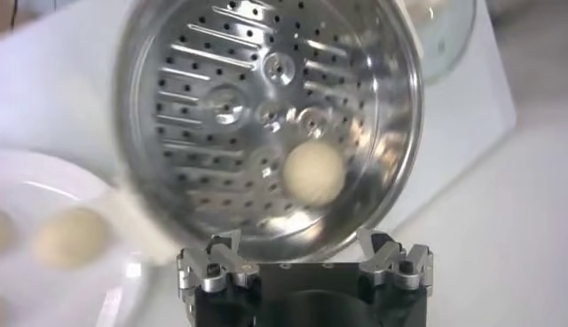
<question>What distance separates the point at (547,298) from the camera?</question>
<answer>42.9 cm</answer>
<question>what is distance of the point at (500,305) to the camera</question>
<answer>43.9 cm</answer>
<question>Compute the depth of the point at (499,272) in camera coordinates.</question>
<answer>46.2 cm</answer>
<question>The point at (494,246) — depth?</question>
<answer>48.1 cm</answer>
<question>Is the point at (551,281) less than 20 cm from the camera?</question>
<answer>Nope</answer>
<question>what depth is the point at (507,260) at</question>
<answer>47.1 cm</answer>
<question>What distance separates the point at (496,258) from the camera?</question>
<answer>47.2 cm</answer>
